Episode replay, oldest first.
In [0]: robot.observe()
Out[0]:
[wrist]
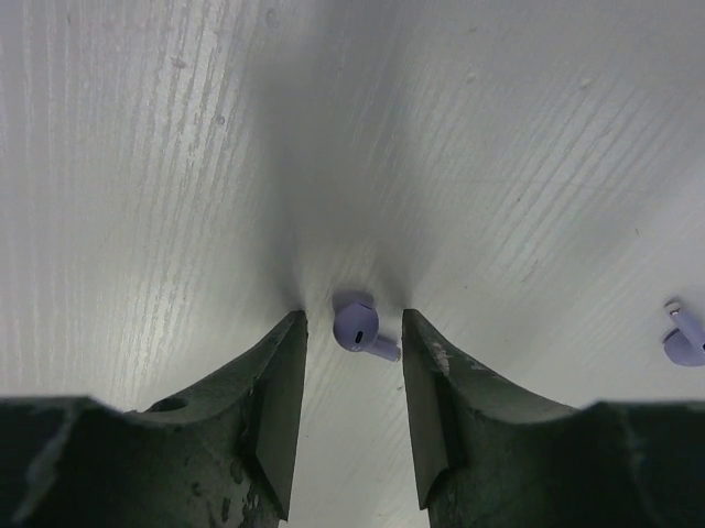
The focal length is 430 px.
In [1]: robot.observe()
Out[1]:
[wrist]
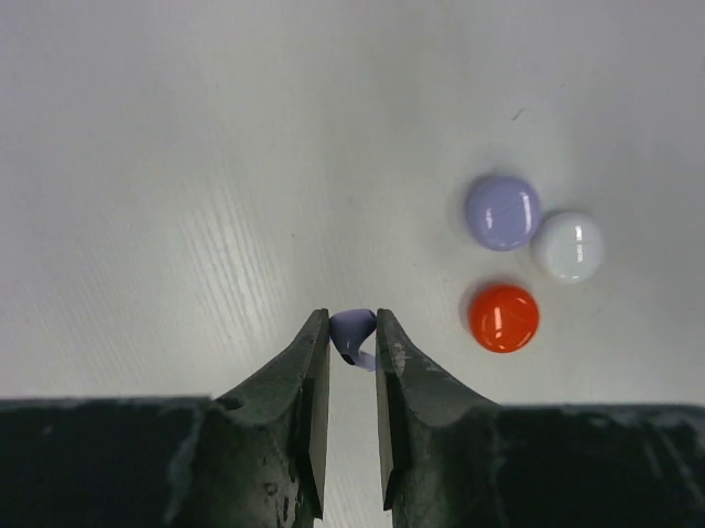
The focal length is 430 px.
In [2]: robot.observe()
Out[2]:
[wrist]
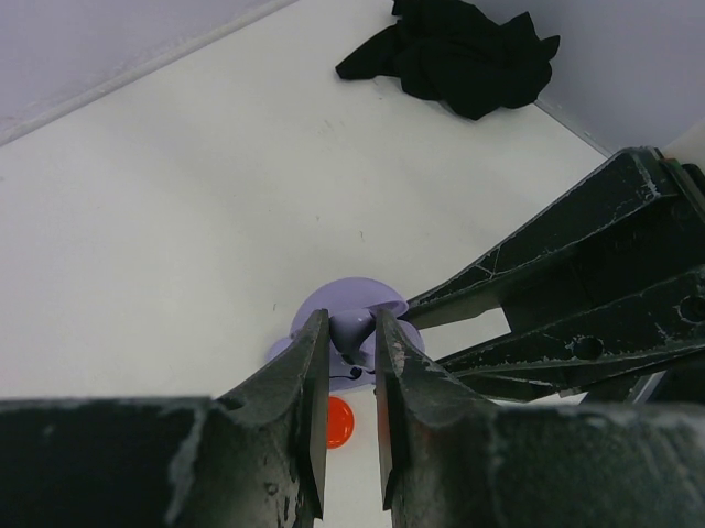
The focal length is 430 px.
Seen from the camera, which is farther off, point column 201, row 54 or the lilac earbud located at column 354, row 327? Point column 201, row 54 is further.
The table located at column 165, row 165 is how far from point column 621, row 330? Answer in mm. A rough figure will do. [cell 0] Roughly 171 mm.
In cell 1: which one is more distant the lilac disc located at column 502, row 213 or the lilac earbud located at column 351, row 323 The lilac disc is more distant.
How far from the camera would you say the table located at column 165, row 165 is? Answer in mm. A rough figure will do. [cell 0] Approximately 111 mm.
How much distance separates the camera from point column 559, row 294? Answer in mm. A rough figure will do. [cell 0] Depth: 151 mm.
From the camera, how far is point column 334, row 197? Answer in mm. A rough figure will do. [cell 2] About 548 mm from the camera.
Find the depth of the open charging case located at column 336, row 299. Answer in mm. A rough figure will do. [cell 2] Roughly 160 mm from the viewpoint.
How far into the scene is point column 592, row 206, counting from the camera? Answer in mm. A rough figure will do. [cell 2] It's about 145 mm away.
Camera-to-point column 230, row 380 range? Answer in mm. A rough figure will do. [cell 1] The depth is 297 mm.
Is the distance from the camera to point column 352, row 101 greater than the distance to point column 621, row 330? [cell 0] Nope.
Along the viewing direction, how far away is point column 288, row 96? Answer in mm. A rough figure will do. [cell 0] About 103 mm from the camera.
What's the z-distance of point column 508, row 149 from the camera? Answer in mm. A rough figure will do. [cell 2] 611 mm, roughly.
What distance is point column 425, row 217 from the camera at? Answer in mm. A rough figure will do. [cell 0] Maybe 128 mm.
